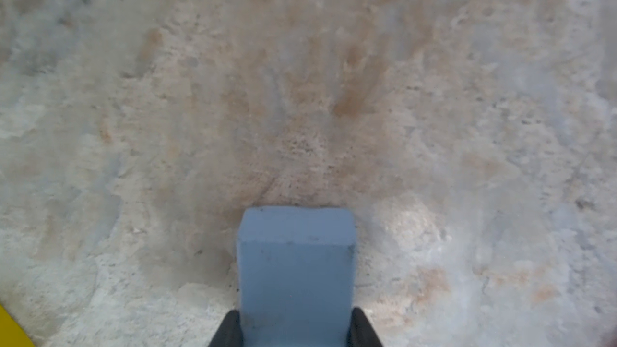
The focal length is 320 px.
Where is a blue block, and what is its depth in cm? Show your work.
Location: (295, 246)
Endpoints: (240, 309), (351, 309)
Span in pixels = 351 - 240 = 111 px
Real span ≈ 2.8 cm
Depth = focal length × real span / span in pixels = 320 × 2.8 / 111 = 8.1 cm
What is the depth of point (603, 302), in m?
0.091
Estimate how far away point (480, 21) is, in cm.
6.9
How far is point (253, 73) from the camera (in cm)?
7.4
